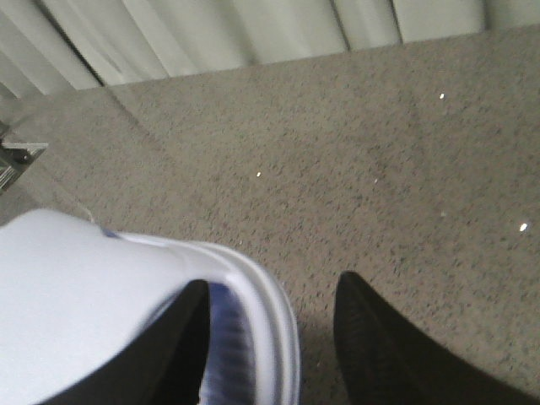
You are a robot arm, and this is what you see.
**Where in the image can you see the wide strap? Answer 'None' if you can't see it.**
(75, 294)

